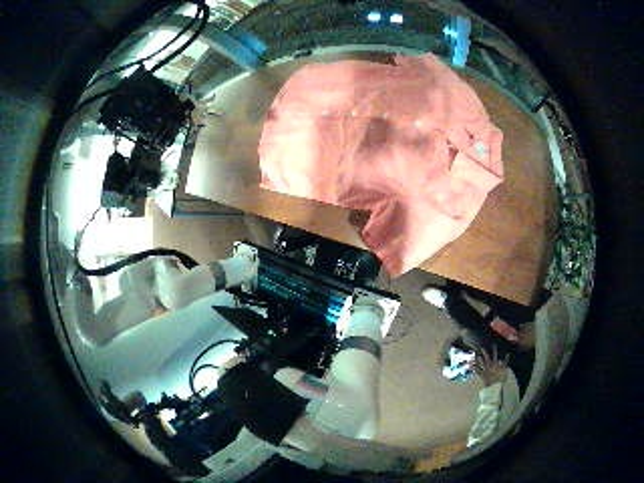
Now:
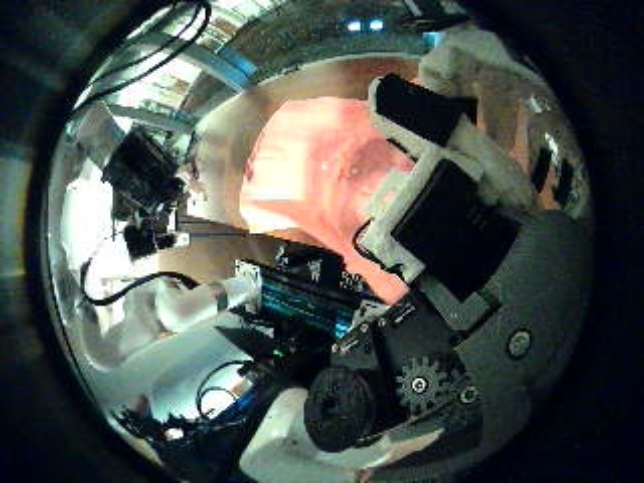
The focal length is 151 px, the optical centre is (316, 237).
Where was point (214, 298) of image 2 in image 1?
[212, 278]
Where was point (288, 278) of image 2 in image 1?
[285, 261]
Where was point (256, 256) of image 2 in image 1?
[254, 238]
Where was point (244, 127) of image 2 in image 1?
[251, 107]
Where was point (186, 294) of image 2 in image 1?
[184, 273]
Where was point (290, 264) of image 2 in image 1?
[288, 248]
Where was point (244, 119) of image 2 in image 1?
[251, 99]
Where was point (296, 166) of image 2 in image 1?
[302, 151]
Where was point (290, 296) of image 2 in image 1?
[286, 279]
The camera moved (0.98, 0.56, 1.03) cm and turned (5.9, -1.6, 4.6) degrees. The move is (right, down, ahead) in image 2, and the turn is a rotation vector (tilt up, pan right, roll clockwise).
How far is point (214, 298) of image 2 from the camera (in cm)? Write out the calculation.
In image 1: (212, 278)
Lens distortion: too large to triangulate
Estimated depth ≈ 36.1 cm
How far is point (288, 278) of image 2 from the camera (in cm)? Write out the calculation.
In image 1: (285, 261)
Lens distortion: small
Without the rotation = (285, 261) rotated by (-5.9, 1.6, -4.6) degrees = (291, 279)
Parallax in x = 291 − 288 = 3 px, too small to triangulate
Estimated depth ≈ 45.5 cm
